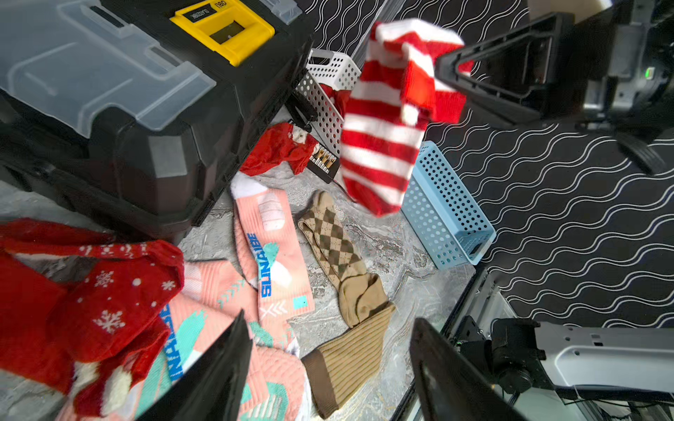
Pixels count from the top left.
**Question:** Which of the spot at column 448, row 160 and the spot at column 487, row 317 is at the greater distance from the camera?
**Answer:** The spot at column 448, row 160

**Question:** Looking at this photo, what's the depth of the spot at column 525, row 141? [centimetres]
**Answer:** ~54.5 centimeters

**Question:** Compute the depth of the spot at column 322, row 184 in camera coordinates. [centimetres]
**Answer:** ~49.2 centimeters

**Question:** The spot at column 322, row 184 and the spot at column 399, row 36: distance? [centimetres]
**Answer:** ~34.1 centimeters

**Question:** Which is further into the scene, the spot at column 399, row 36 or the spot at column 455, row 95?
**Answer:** The spot at column 455, row 95

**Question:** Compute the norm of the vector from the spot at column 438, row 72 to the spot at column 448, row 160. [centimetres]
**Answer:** ~55.9 centimeters

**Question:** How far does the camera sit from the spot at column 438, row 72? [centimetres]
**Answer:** ~18.0 centimeters

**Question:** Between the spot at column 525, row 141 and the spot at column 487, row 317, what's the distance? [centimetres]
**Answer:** ~40.0 centimeters

